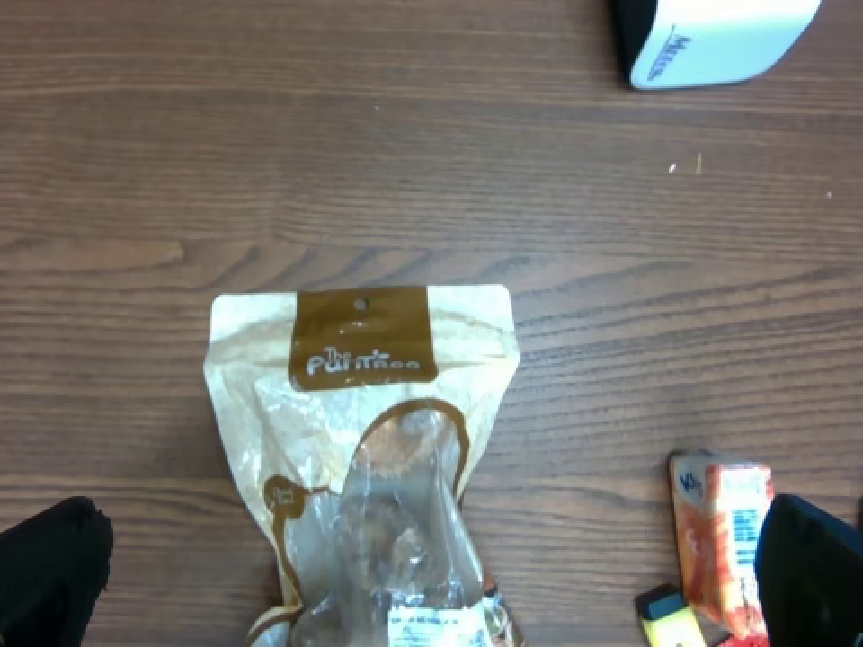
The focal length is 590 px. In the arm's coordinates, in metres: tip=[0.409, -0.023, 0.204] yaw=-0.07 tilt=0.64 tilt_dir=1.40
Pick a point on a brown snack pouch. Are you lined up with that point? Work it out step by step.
Brown snack pouch: pixel (356, 376)
Where the gripper would land, going straight down: (383, 464)
Offset right in the picture ≈ -0.013 m
Offset up in the picture ≈ 0.040 m
Picture right, in the arm's axes = (cos(yaw), sin(yaw)) = (cos(-0.07), sin(-0.07)) = (0.998, -0.070)
Picture up, in the arm's axes = (-sin(yaw), cos(yaw)) = (0.070, 0.998)
Move = offset right * picture right + offset up * picture up = -0.013 * (0.998, -0.070) + 0.040 * (0.070, 0.998) = (-0.010, 0.041) m
Goal = tip + move = (0.409, -0.023) + (-0.010, 0.041) = (0.399, 0.018) m
Length of the move = sqrt((-0.010)^2 + 0.041^2) = 0.042 m
Lined up (within 0.02 m)? 0.042 >= 0.02, so no
